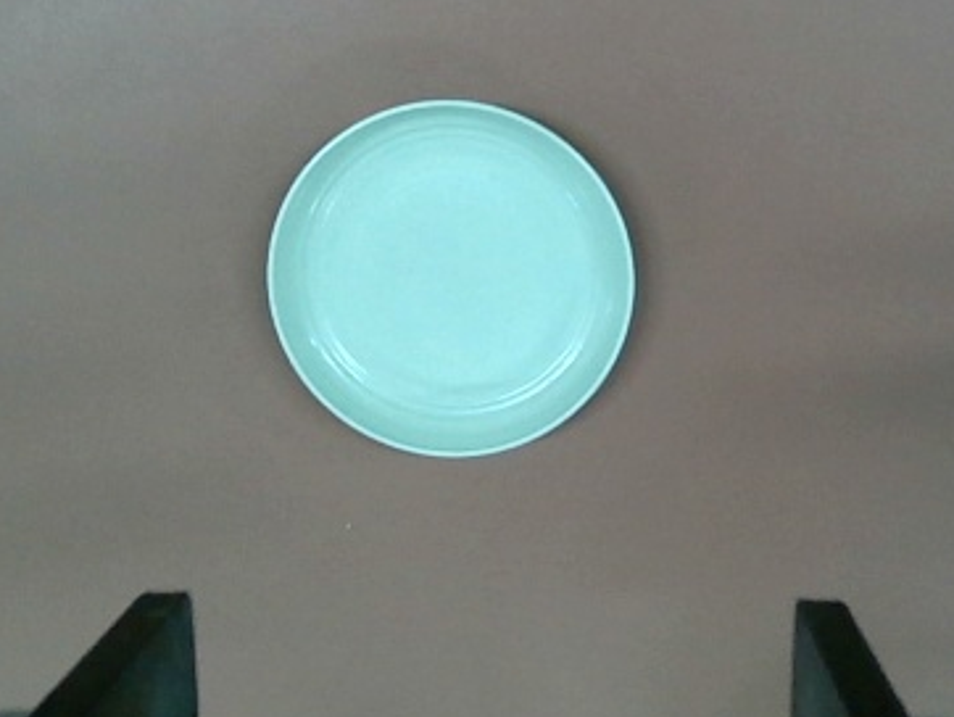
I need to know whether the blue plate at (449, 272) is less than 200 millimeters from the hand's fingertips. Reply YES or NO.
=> NO
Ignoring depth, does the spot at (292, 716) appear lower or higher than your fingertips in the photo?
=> lower
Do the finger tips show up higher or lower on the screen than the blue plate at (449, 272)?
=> lower
